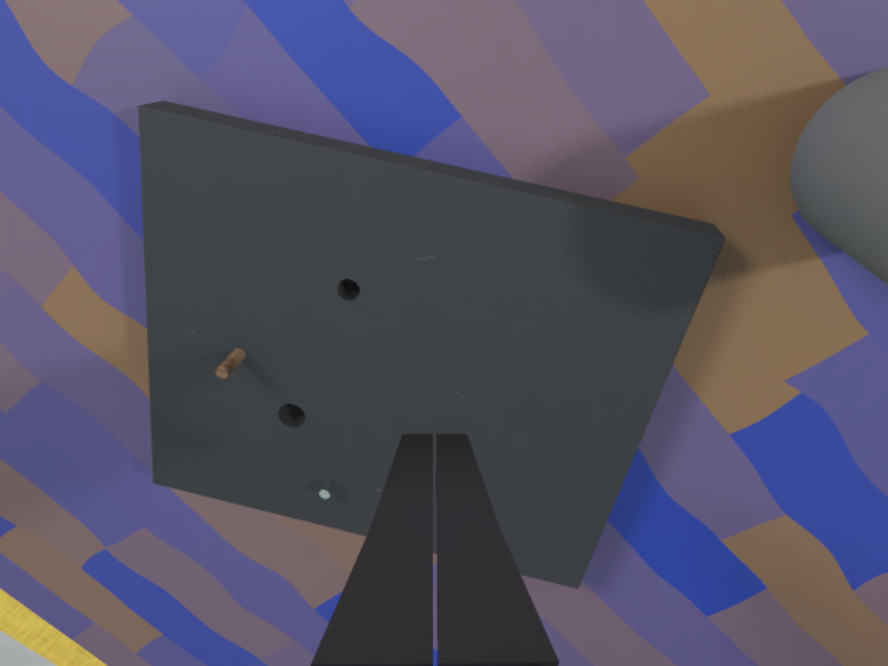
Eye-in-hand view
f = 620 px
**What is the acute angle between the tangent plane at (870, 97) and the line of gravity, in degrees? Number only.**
0

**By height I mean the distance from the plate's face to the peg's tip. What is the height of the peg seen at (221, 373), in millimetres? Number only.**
13

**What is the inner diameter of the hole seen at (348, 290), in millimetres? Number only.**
7

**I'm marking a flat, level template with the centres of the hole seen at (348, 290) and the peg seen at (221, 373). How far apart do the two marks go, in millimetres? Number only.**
47

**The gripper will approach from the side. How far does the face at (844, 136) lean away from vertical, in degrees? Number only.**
0

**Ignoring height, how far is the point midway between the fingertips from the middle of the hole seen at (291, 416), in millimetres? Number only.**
79

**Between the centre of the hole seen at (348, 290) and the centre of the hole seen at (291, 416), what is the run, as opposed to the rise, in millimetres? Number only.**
55

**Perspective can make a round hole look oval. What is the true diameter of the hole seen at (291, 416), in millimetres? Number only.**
10

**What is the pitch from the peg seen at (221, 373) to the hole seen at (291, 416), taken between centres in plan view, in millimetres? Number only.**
28

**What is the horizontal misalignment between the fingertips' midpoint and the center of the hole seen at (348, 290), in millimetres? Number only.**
38

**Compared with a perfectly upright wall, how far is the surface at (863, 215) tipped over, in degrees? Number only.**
0

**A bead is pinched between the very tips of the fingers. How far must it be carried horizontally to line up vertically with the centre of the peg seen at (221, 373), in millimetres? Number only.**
82

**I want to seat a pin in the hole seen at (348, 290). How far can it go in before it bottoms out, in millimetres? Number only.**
8

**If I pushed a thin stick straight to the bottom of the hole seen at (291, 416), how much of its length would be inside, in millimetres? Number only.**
7

